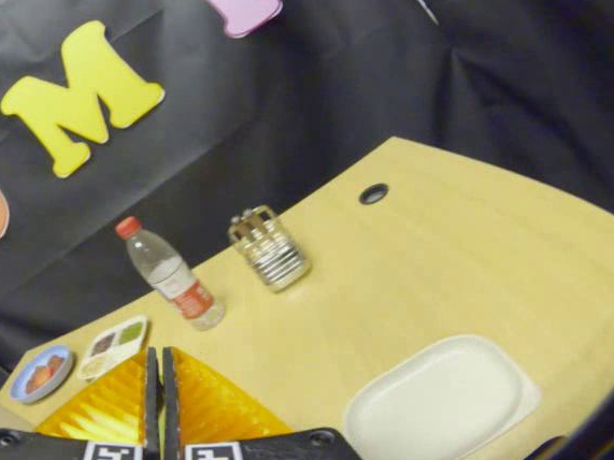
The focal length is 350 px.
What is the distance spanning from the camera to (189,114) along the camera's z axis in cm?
73.2

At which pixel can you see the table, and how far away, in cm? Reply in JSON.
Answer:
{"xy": [444, 255], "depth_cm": 40.3}

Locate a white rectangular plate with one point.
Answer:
(434, 405)

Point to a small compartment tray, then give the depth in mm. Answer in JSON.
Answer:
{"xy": [114, 347], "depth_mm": 564}

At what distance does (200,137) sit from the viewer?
2.487 ft

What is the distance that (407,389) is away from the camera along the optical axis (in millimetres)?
272

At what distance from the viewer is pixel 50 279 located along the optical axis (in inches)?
29.49

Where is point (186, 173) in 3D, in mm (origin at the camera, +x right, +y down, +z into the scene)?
(-284, -155, 779)

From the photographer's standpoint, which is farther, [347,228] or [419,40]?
[419,40]

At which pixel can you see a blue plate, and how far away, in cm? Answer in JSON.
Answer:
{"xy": [42, 373], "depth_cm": 54.8}

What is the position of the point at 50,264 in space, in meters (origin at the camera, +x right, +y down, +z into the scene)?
(-0.670, 0.129, 0.738)

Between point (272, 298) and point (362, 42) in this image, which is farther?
point (362, 42)

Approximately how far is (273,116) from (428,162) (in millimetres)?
402

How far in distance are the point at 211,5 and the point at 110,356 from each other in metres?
0.92

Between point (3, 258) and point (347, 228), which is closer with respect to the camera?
point (347, 228)

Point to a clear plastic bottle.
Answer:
(172, 275)

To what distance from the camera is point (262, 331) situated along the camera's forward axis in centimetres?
46.4

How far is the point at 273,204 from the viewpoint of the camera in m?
0.88

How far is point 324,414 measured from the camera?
0.978 feet

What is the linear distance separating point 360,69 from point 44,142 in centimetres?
83.8

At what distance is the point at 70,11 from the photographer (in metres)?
0.53

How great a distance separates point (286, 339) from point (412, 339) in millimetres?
170

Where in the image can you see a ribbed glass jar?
[270, 247]
